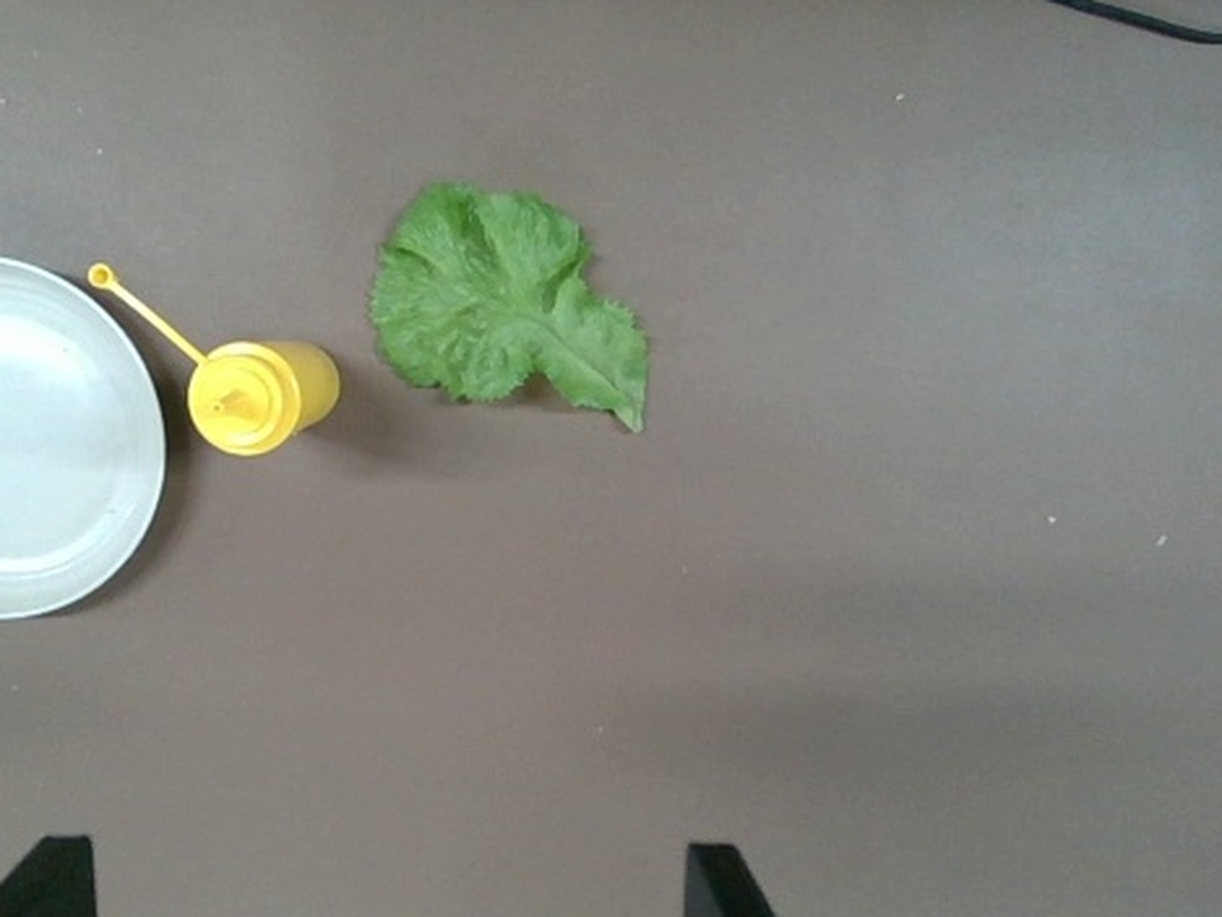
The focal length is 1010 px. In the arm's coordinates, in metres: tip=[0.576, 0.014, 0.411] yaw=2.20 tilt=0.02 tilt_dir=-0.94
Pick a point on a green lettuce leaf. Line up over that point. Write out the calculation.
Green lettuce leaf: pixel (485, 306)
Where the gripper would land: (454, 520)
Offset right in the picture ≈ 0.019 m
Offset up in the picture ≈ 0.119 m
Picture right, in the arm's axes = (cos(yaw), sin(yaw)) = (cos(2.20), sin(2.20)) = (-0.589, 0.808)
Picture up, in the arm's axes = (-sin(yaw), cos(yaw)) = (-0.808, -0.589)
Move = offset right × picture right + offset up × picture up = 0.019 × (-0.589, 0.808) + 0.119 × (-0.808, -0.589) = (-0.107, -0.055) m
Goal = tip + move = (0.576, 0.014) + (-0.107, -0.055) = (0.469, -0.041) m
Distance to move = √((-0.107)² + (-0.055)²) = 0.120 m
Lined up to begin with (within 0.02 m)? 0.120 ≥ 0.02, so no
